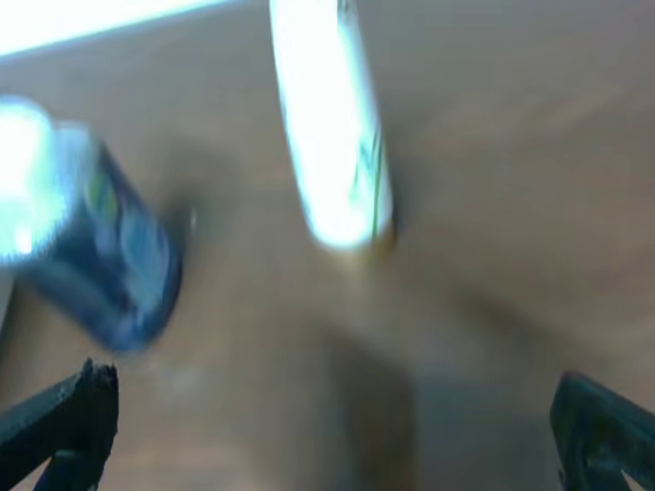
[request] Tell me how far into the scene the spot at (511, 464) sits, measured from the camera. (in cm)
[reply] 18.2 cm
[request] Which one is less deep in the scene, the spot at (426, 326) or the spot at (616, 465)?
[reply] The spot at (616, 465)
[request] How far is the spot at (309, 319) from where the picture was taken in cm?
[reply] 24.2 cm
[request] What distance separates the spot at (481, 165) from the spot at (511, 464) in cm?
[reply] 18.1 cm
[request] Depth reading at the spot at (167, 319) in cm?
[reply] 25.6 cm
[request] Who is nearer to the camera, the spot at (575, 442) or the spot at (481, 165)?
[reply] The spot at (575, 442)
